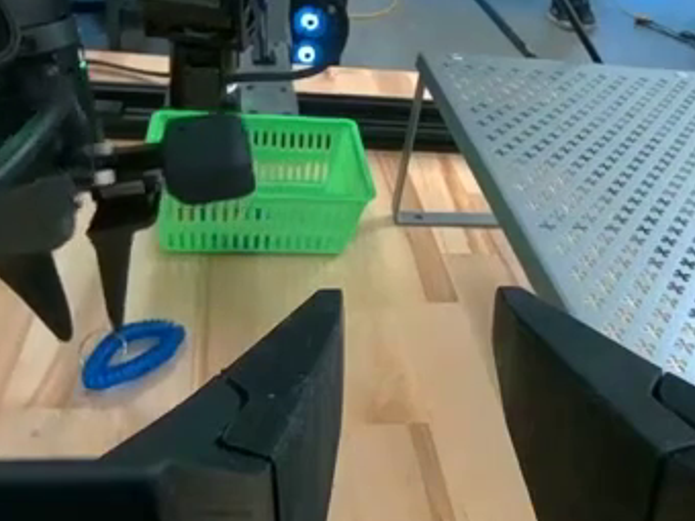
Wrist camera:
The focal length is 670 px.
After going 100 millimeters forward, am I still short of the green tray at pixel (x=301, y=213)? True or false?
True.

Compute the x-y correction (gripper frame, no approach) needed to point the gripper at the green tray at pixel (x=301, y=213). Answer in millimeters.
56 millimeters left / 98 millimeters down.

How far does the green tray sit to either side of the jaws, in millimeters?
56 millimeters left.

